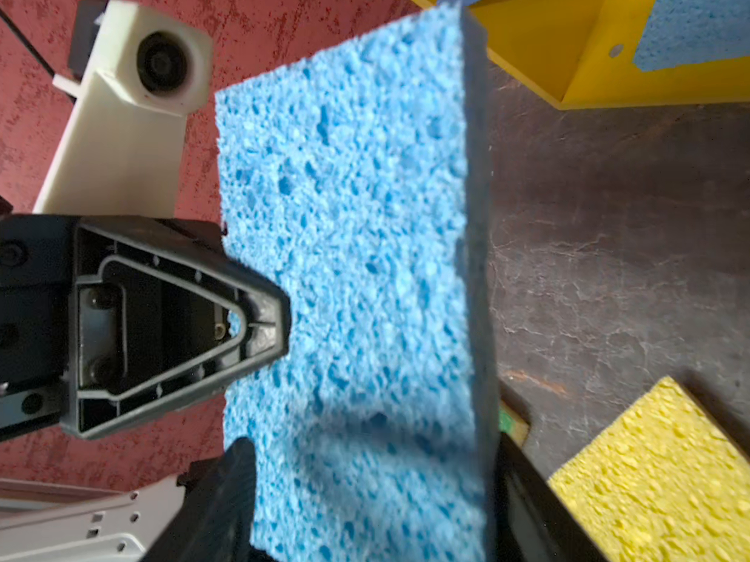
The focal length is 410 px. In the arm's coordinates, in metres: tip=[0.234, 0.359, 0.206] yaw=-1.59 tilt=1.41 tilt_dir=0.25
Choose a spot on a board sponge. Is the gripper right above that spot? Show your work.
Board sponge: at (689, 520)
Where the gripper would land: (358, 456)
Offset right in the picture ≈ -0.017 m, after correcting for the viewing angle (in raw pixels, the point is right of the landing spot)
Offset up in the picture ≈ 0.008 m, after correcting for the viewing angle (in raw pixels, the point is below the landing spot)
Picture right, in the arm's axes = (cos(yaw), sin(yaw)) = (cos(-1.59), sin(-1.59)) = (-0.019, -1.000)
Picture up, in the arm's axes = (-sin(yaw), cos(yaw)) = (1.000, -0.019)
Move = offset right × picture right + offset up × picture up = -0.017 × (-0.019, -1.000) + 0.008 × (1.000, -0.019) = (0.008, 0.017) m
Goal = tip + move = (0.234, 0.359) + (0.008, 0.017) = (0.242, 0.376) m
Distance to move = √(0.008² + 0.017²) = 0.019 m
Lined up (within 0.02 m)? 0.019 < 0.02, so yes
